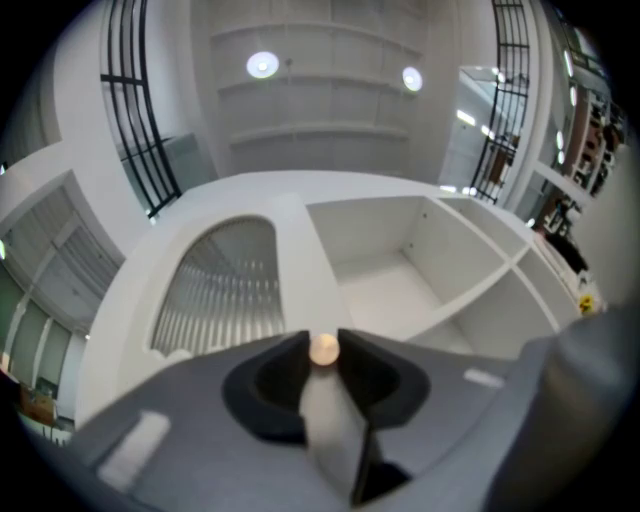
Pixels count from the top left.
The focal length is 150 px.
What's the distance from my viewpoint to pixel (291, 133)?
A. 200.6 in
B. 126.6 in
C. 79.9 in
B
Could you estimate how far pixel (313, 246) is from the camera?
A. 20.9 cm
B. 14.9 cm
A
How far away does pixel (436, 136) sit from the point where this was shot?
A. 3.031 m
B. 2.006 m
A
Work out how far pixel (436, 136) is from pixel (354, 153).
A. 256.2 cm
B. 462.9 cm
A
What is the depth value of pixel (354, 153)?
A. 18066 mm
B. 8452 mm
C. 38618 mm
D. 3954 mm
D
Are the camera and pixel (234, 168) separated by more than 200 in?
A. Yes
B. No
B
